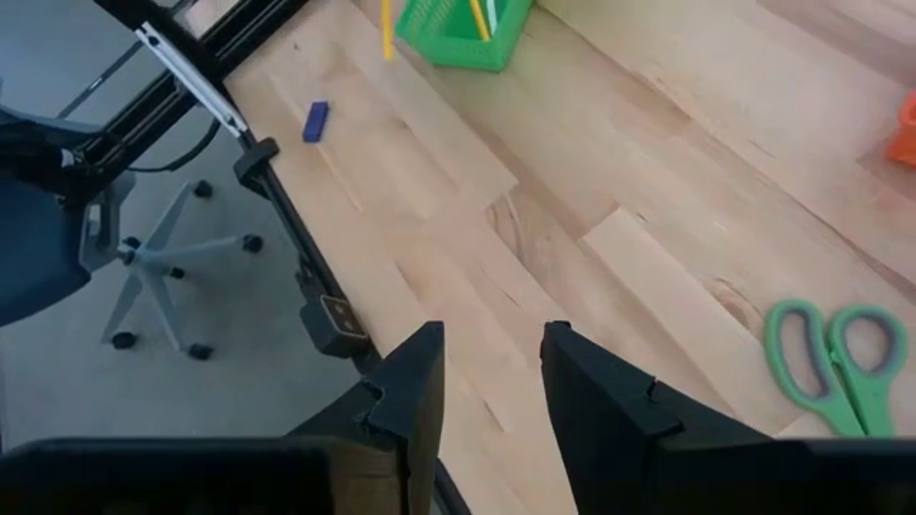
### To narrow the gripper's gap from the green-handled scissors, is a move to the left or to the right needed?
Right

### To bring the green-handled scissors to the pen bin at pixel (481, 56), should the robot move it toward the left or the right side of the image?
Left

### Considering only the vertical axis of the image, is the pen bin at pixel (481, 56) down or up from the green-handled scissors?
Up

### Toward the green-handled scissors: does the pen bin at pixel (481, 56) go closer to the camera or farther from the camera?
Closer

